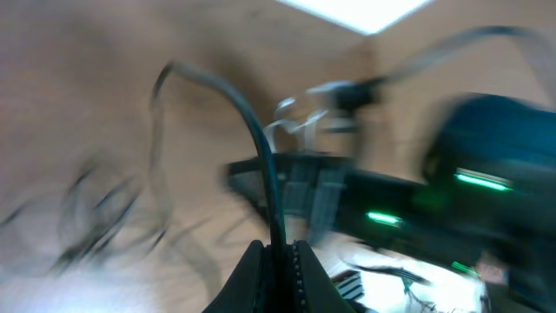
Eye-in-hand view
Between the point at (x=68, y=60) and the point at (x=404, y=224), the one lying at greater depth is the point at (x=68, y=60).
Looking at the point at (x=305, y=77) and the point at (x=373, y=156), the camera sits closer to the point at (x=305, y=77).
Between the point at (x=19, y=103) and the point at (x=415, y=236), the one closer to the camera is the point at (x=415, y=236).
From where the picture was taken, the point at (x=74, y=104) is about 16 inches away.
